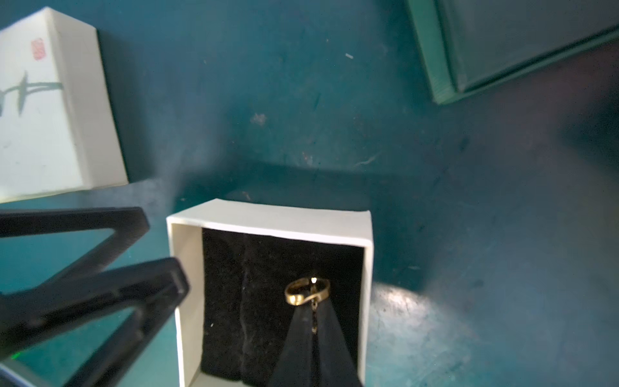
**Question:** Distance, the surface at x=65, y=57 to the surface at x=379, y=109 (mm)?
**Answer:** Close to 162 mm.

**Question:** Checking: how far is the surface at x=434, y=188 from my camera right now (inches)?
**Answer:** The depth is 3.8 in.

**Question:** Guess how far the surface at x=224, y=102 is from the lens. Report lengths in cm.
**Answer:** About 11.5 cm.

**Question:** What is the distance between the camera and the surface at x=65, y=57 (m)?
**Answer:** About 0.112 m from the camera.

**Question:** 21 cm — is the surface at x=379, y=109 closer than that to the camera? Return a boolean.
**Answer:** true

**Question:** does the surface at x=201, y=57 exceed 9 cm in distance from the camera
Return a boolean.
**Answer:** true

